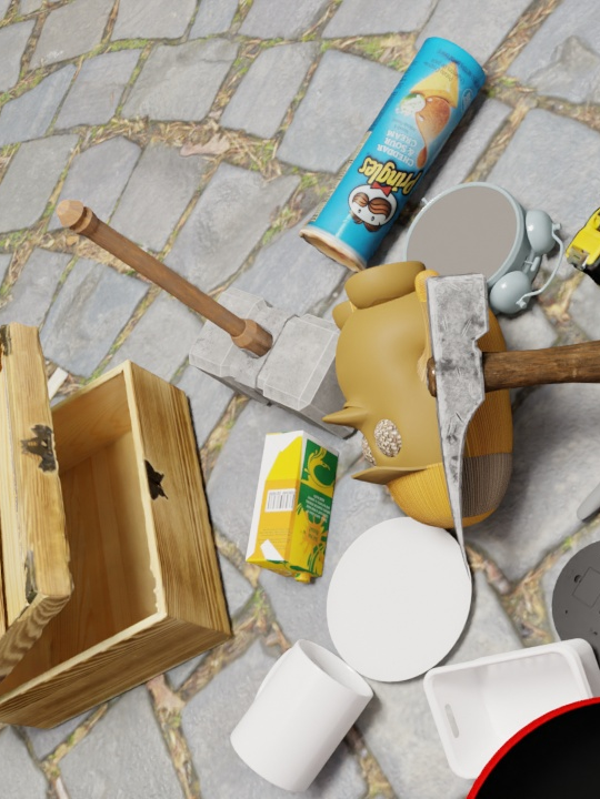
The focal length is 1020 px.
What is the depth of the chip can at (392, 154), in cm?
98.2
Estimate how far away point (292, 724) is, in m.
0.782
